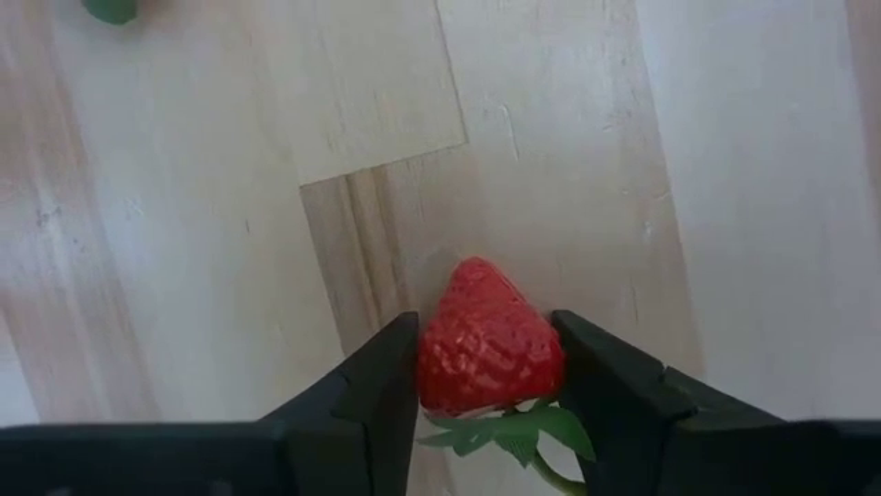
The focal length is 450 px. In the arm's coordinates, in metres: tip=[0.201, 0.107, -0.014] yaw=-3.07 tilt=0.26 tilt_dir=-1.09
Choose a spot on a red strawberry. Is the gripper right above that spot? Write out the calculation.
Red strawberry: at (490, 352)
Going straight down, the gripper lands at: (485, 326)
Offset right in the image ≈ 0.001 m
Offset up in the image ≈ 0.001 m
Image right, in the arm's axes = (cos(yaw), sin(yaw)) = (cos(-3.07), sin(-3.07)) = (-0.997, -0.072)
Image up, in the arm's axes = (-sin(yaw), cos(yaw)) = (0.072, -0.997)
Move = offset right × image right + offset up × image up = 0.001 × (-0.997, -0.072) + 0.001 × (0.072, -0.997) = (-0.001, -0.001) m
Target = tip + move = (0.201, 0.107) + (-0.001, -0.001) = (0.200, 0.106) m
Distance to move = √((-0.001)² + (-0.001)²) = 0.001 m
Lined up (within 0.02 m)? 0.001 < 0.02, so yes
